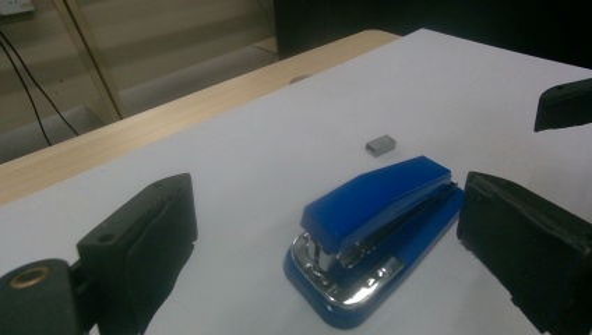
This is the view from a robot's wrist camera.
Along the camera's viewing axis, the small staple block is 26.3 cm out.
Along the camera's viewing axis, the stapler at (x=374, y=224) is 14.9 cm out.
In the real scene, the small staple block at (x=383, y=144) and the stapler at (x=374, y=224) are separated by 12.9 cm, point to point.
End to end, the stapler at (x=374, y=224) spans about 11.7 cm.
